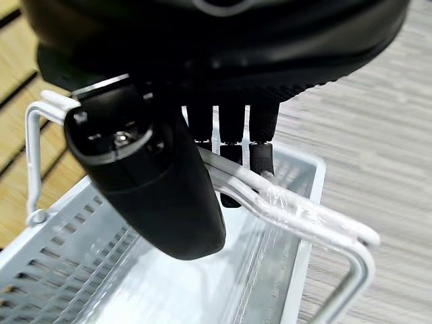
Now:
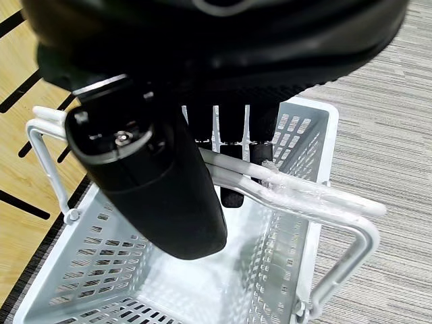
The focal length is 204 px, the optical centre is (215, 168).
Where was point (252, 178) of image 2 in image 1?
moved
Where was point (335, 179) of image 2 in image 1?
hidden
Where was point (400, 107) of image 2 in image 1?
[399, 138]
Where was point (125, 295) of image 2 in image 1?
out of view
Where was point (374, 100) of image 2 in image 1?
[372, 128]
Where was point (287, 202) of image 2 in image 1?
moved
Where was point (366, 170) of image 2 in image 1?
[363, 207]
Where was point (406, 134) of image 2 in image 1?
[403, 168]
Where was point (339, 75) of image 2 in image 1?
on the gripper
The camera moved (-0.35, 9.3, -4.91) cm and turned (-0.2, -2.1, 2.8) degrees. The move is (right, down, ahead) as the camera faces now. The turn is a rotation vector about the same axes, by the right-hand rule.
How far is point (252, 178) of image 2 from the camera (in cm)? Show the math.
Match in image 1: it moved, so can't triangulate
Depth ≈ 9.6 cm
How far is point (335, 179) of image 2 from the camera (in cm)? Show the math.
Match in image 1: hidden, so can't triangulate
Depth ≈ 68.0 cm
